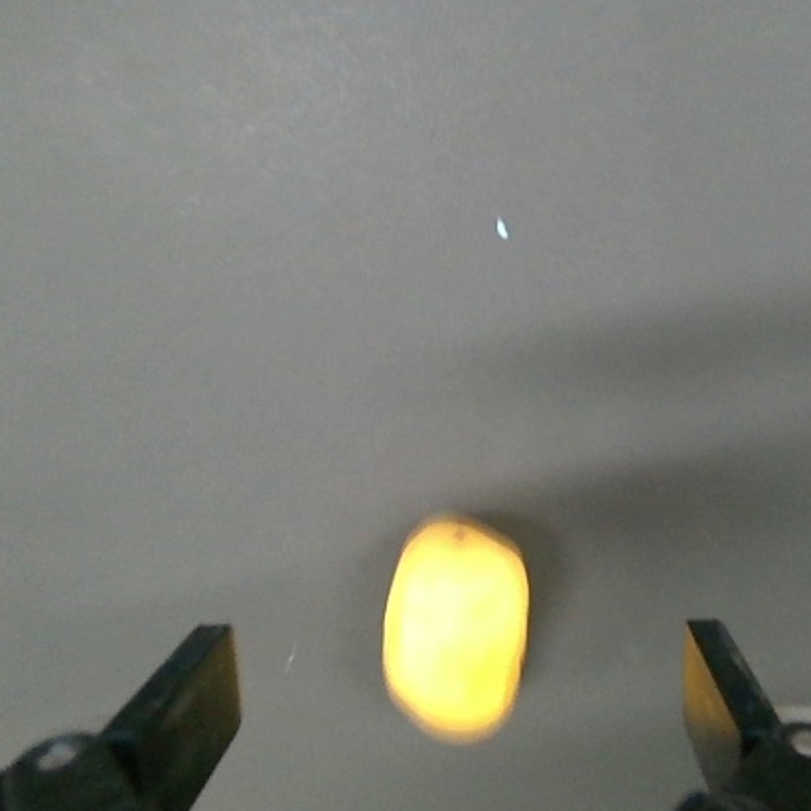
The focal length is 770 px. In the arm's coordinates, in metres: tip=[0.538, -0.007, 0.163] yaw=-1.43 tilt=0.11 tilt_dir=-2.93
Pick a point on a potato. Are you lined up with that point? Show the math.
Potato: pixel (456, 626)
Where the gripper would land: (484, 447)
Gap right in the image ≈ -0.011 m
Gap up in the image ≈ -0.056 m
Image right, in the arm's axes = (cos(yaw), sin(yaw)) = (cos(-1.43), sin(-1.43)) = (0.140, -0.990)
Image up, in the arm's axes = (-sin(yaw), cos(yaw)) = (0.990, 0.140)
Move = gap right * image right + gap up * image up = -0.011 * (0.140, -0.990) + (-0.056) * (0.990, 0.140) = (-0.057, 0.003) m
Goal = tip + move = (0.538, -0.007) + (-0.057, 0.003) = (0.481, -0.004) m
Distance to move = sqrt((-0.057)^2 + 0.003^2) = 0.057 m
Lined up (within 0.02 m)? 0.057 >= 0.02, so no
